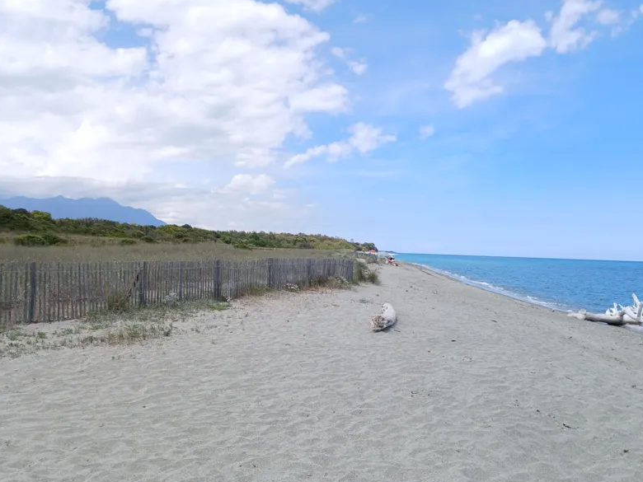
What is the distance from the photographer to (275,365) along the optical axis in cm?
791

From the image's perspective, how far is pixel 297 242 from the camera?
59811 mm

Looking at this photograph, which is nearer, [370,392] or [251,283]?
[370,392]

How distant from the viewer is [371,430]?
5470 mm

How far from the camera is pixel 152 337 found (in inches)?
376

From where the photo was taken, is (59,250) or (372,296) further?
(59,250)

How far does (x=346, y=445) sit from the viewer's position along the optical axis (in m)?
5.07

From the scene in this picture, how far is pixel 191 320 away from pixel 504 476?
8103 millimetres

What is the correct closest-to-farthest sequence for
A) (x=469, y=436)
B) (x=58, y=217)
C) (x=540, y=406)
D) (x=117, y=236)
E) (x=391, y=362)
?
(x=469, y=436) → (x=540, y=406) → (x=391, y=362) → (x=117, y=236) → (x=58, y=217)

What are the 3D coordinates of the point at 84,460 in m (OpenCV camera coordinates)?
(-2.02, 1.88, 4.67)

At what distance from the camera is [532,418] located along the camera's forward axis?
591cm

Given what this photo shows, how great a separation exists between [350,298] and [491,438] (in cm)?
1066

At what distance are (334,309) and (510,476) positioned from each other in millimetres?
9201

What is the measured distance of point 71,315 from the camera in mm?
11160

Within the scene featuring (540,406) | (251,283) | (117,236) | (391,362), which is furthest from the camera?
(117,236)

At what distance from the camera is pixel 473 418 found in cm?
583

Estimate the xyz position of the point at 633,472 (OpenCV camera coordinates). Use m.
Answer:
(2.88, 2.14, 4.73)

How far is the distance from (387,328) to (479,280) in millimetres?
34225

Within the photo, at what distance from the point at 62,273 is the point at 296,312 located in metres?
5.13

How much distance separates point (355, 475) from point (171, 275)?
950cm

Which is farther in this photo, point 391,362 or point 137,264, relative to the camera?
point 137,264

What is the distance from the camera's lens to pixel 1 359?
795 centimetres

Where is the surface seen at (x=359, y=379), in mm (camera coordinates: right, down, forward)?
(540, 1922, 7288)
